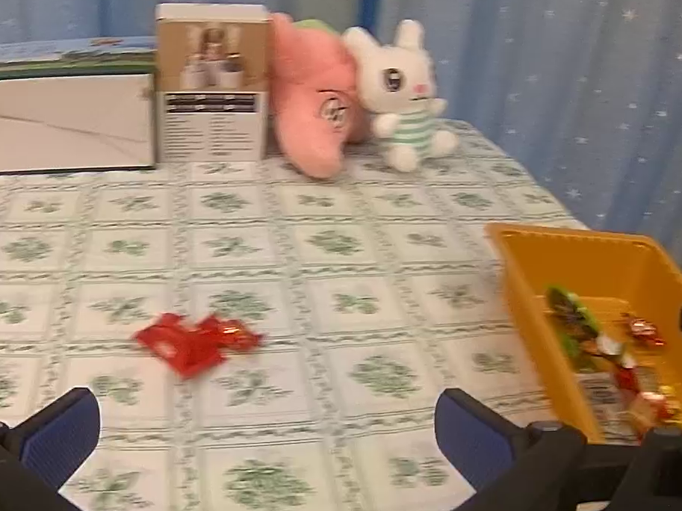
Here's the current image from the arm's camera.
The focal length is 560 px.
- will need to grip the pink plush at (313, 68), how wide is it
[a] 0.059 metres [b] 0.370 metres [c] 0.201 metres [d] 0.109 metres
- d
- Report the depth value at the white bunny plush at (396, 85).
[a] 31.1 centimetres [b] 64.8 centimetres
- b
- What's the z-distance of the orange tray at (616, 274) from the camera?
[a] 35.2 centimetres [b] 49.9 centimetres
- b
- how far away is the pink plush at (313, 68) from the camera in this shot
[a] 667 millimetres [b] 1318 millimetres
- a
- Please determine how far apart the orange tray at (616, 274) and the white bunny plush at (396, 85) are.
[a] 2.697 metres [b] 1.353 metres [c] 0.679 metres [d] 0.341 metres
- d
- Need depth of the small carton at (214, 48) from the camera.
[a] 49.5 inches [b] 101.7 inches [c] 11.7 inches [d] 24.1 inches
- d
